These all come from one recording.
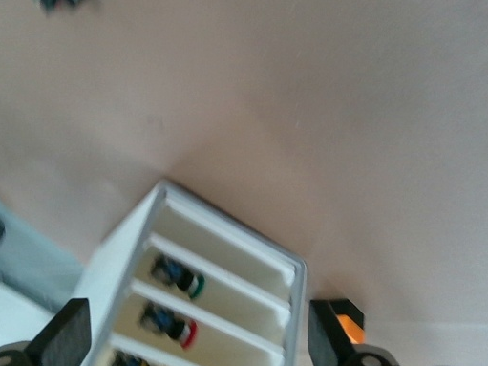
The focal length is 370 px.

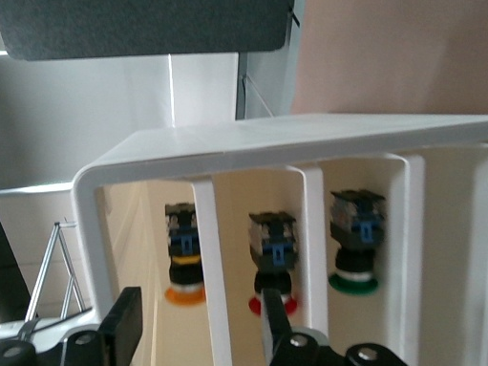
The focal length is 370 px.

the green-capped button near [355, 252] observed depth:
289 mm
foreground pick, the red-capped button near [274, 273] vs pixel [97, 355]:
Pixel [97, 355]
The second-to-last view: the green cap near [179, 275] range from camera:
527 mm
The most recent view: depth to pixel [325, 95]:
569 mm
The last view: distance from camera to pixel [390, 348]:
285 mm
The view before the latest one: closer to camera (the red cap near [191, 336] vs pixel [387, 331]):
The red cap near [191, 336]
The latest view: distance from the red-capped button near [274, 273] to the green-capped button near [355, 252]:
64 mm
